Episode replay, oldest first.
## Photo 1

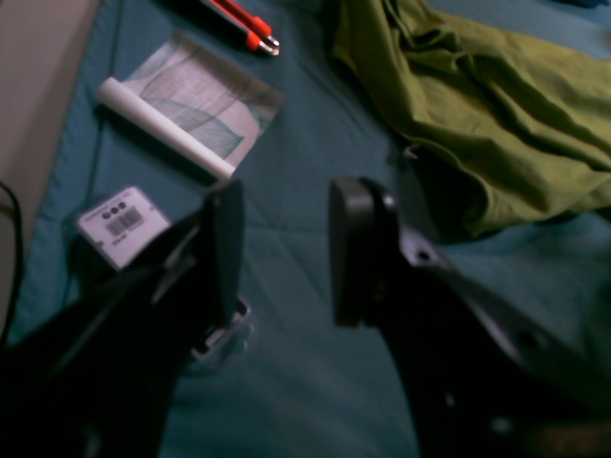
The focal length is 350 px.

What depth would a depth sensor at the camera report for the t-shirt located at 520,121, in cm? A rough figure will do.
37 cm.

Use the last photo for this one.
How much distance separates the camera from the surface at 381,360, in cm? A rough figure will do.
27 cm.

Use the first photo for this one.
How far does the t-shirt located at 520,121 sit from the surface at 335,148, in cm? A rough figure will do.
21 cm.

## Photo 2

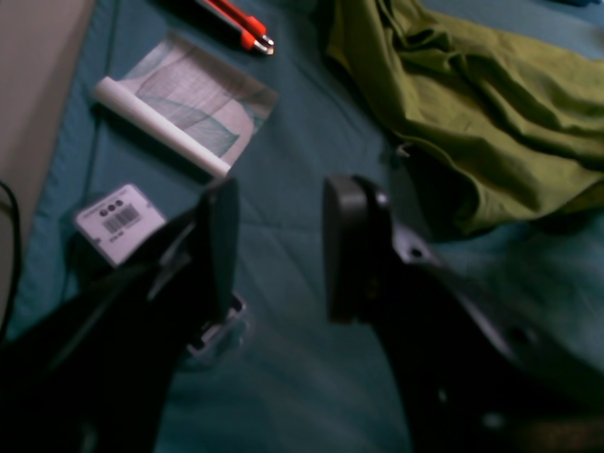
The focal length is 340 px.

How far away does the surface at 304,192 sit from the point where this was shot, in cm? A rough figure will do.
30 cm.

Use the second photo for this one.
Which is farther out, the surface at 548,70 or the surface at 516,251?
The surface at 548,70.

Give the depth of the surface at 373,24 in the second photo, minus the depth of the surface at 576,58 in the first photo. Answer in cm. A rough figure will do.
-10 cm.

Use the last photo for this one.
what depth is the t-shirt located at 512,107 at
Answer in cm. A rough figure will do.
38 cm.

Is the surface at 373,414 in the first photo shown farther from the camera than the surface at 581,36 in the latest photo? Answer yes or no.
No.

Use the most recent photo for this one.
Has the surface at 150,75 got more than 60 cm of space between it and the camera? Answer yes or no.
No.

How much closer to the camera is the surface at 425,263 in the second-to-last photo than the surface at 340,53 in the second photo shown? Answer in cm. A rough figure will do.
27 cm.

